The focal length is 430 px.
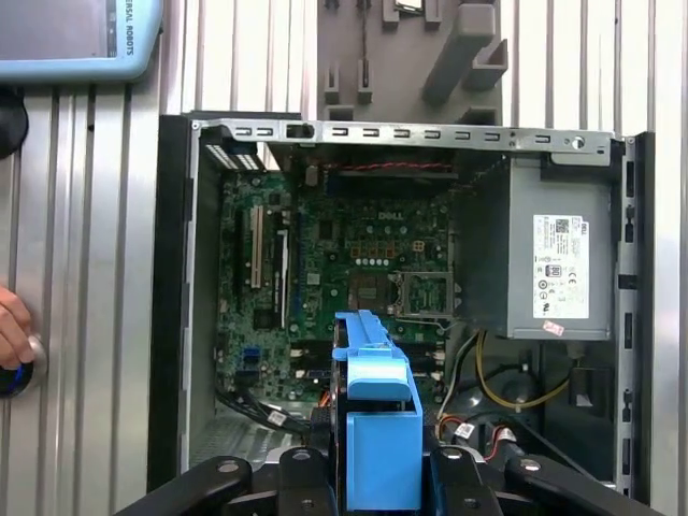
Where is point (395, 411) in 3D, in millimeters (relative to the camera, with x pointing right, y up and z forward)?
(16, -43, 124)

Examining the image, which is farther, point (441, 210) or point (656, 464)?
point (441, 210)

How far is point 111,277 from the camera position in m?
0.472

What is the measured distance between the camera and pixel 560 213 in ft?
1.053

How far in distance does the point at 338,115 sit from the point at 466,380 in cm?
31.3

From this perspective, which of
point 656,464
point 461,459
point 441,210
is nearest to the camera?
point 461,459

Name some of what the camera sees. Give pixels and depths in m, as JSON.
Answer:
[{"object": "motherboard", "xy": [344, 270], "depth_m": 0.458}, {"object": "disk", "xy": [376, 418], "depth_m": 0.120}, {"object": "grey power supply", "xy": [538, 257], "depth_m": 0.320}]

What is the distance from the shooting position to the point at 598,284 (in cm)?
31.9

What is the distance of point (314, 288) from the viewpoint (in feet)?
1.500

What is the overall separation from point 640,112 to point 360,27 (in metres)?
0.337

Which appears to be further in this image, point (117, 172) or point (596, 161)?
point (117, 172)

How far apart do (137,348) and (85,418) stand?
96 millimetres

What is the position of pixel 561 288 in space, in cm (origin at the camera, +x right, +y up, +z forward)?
(16.6, -1.9, 31.9)

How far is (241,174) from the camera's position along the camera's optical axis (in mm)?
457

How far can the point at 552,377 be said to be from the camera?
17.36 inches

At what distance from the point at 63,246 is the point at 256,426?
293 mm

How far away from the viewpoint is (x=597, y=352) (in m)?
0.341

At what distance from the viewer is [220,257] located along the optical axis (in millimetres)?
454
